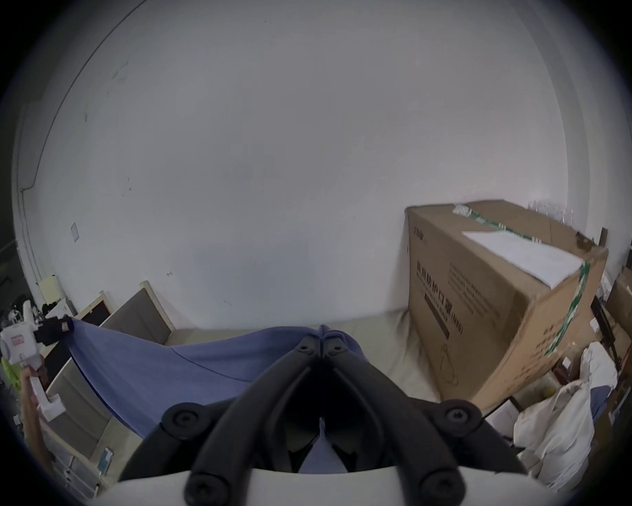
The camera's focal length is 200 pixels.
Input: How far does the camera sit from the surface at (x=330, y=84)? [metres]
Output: Around 0.55 metres.
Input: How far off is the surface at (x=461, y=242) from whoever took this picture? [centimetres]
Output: Somewhere near 37 centimetres.
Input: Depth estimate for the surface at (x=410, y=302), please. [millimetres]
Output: Depth: 846 millimetres.
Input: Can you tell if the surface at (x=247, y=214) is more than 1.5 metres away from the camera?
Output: No.
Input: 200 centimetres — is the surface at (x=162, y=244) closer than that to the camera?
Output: Yes.
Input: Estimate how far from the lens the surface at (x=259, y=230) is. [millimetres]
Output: Looks like 799 millimetres.
